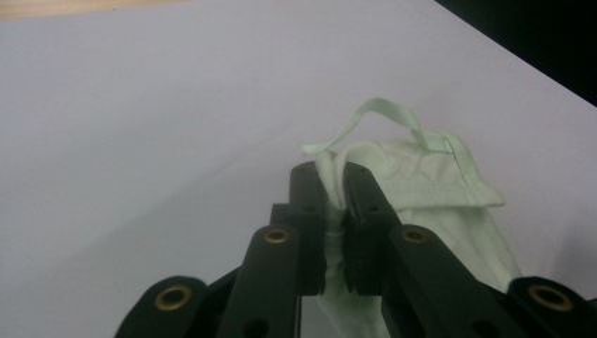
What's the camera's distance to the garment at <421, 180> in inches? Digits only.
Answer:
4.8
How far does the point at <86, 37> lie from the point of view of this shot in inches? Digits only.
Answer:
8.2
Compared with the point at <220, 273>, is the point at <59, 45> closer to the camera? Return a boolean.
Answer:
false
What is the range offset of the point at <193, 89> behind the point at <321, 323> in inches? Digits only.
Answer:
2.6
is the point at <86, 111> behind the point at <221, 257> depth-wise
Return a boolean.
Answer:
true
